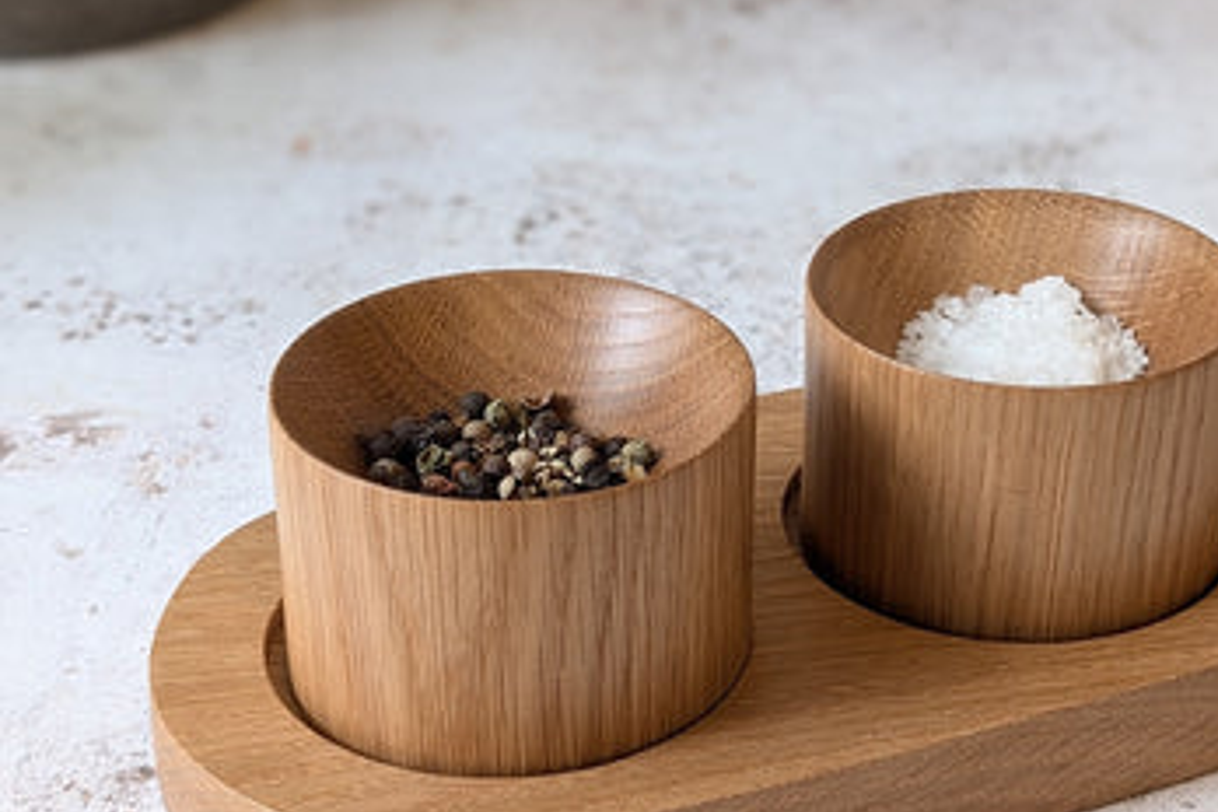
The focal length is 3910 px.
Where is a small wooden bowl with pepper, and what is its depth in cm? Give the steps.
Location: (530, 554)
Edges: (421, 768), (603, 278)
Apparent span = √((603 - 421)² + (768 - 278)²) = 523 px
Physical span ≈ 7.1 cm
Distance = focal length · physical span / apparent span = 3910 · 7.1 / 523 = 53.1 cm
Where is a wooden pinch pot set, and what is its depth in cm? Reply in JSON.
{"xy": [740, 593], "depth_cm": 55.0}
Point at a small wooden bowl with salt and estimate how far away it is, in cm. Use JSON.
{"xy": [1020, 439], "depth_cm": 54.7}
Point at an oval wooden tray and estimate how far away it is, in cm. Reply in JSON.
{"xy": [740, 771], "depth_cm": 53.7}
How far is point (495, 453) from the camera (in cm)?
55.0
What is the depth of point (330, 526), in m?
0.523
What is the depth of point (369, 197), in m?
0.757
